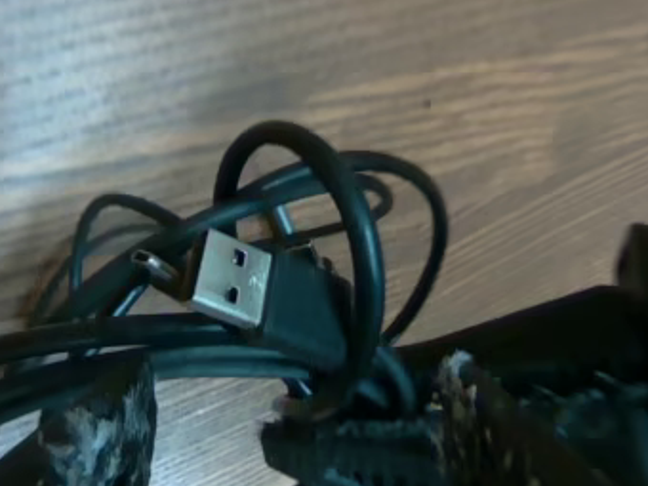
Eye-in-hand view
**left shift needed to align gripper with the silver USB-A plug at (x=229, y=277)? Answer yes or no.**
Yes.

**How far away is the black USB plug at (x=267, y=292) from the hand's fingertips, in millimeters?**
Roughly 30 millimeters.

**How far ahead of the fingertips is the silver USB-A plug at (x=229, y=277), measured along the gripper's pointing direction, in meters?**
Roughly 0.029 meters.

